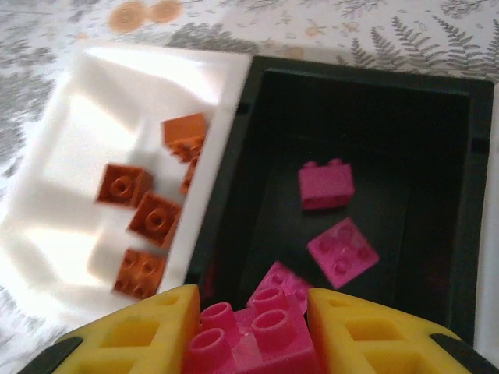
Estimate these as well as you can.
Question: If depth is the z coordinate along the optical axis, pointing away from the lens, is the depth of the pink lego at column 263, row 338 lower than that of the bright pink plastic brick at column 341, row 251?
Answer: Yes.

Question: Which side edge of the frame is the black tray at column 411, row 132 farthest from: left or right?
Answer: Left.

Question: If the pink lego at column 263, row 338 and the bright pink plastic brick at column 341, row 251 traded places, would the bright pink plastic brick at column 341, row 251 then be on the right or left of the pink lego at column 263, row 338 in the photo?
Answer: Left.

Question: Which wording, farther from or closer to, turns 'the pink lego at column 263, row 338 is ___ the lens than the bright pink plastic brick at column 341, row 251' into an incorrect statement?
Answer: Farther from.

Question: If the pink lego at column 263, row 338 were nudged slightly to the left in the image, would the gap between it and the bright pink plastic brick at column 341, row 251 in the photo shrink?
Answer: No.

